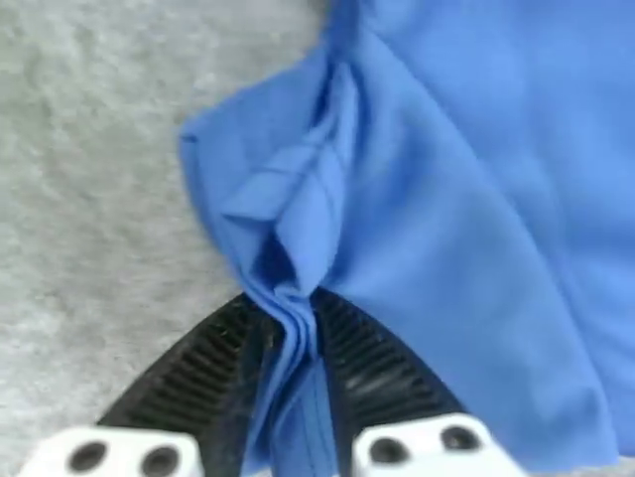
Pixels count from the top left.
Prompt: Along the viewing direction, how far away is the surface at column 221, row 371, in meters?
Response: The depth is 0.094 meters.

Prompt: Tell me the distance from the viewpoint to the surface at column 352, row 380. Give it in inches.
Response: Estimated at 3.6 inches.

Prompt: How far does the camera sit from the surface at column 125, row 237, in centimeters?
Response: 10.2 centimeters or so.

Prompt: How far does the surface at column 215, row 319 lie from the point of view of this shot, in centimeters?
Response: I'd estimate 10.7 centimeters.

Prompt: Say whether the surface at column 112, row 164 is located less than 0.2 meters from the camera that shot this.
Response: Yes

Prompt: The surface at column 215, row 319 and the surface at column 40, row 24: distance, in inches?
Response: roughly 2.7 inches

